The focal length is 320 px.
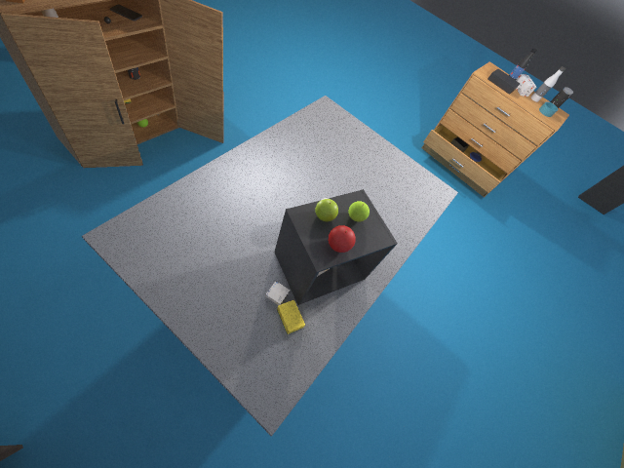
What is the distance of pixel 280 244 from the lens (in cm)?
117.6

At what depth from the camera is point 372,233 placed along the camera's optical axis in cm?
105.5

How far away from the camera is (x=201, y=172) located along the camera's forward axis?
139.6 cm

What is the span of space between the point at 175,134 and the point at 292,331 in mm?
1828

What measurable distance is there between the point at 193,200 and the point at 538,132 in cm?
224.2

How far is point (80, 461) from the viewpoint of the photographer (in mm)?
1294

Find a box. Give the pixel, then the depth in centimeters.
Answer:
[277,292], 116.6 centimeters

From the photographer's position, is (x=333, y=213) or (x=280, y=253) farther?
(x=280, y=253)

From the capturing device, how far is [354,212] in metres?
1.021

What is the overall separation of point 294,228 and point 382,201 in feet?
2.253

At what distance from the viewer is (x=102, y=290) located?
1.647 m

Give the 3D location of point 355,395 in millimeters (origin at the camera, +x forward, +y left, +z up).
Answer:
(1656, -224, -832)

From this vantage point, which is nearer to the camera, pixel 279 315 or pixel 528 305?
pixel 279 315

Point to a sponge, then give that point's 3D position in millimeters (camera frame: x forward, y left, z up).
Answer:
(291, 317), at (1115, 73, -289)

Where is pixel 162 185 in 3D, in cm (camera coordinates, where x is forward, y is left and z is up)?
(204.7, 95.3, 30.7)

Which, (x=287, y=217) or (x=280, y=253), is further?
(x=280, y=253)

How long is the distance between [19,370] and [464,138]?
119.32 inches

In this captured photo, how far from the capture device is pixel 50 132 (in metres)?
2.067

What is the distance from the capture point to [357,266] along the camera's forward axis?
1311 mm
